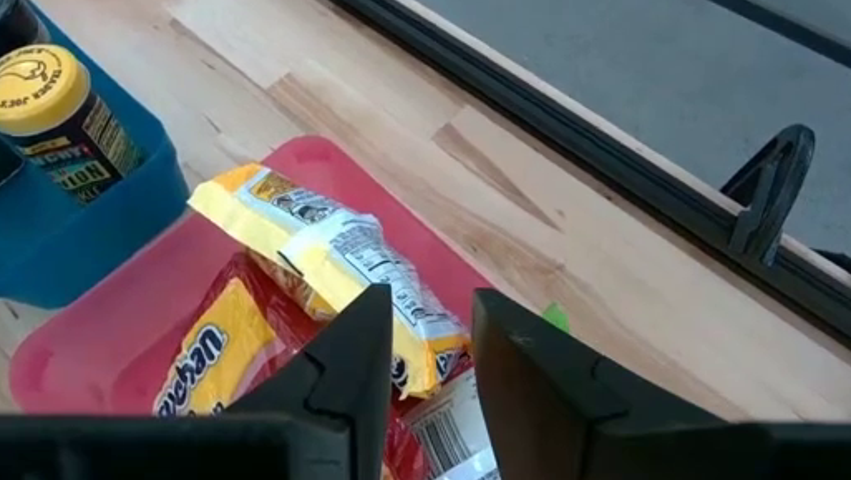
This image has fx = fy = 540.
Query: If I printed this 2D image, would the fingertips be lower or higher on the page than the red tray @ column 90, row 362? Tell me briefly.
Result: In the 2D image, the fingertips appear higher than the red tray @ column 90, row 362.
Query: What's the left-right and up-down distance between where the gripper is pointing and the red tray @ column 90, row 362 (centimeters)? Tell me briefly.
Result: The offset is 16.4 cm left and 11.2 cm down.
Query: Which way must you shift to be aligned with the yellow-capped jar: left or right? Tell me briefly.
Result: For the yellow-capped jar, it's left.
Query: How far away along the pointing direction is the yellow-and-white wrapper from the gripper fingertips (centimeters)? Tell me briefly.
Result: That'd be 8.9 cm.
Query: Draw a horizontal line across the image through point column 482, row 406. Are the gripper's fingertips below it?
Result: No.
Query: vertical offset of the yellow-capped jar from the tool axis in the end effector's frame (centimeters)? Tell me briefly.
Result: A correction of 1.7 cm up.
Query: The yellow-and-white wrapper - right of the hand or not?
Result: No.
